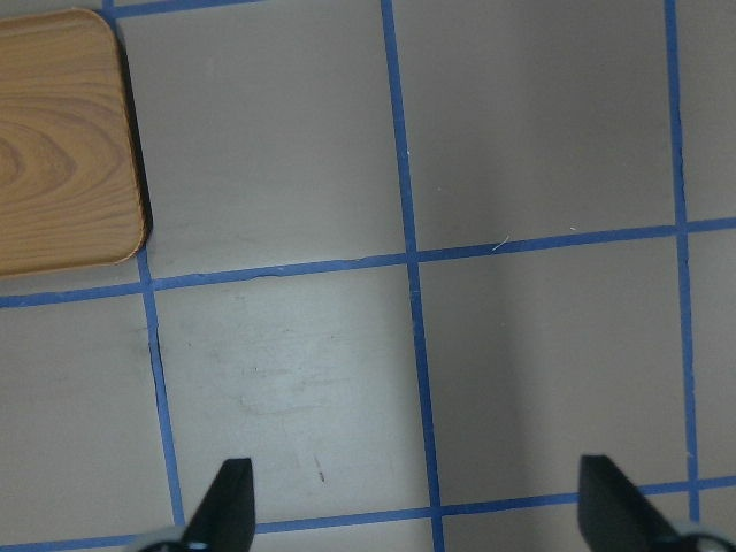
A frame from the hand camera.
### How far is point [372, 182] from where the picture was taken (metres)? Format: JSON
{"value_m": 0.472}

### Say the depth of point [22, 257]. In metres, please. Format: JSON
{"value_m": 0.479}

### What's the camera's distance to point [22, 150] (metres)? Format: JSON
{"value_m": 0.471}

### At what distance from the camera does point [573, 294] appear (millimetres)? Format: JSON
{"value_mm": 479}

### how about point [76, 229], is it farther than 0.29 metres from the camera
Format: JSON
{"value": true}

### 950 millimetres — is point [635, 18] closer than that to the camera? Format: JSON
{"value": true}

